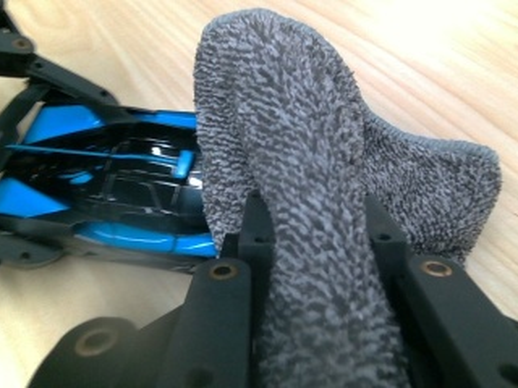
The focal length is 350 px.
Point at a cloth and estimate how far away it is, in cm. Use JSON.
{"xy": [298, 162], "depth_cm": 7.5}
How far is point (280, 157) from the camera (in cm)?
7.6
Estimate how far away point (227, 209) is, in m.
0.10
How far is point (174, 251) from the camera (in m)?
0.12
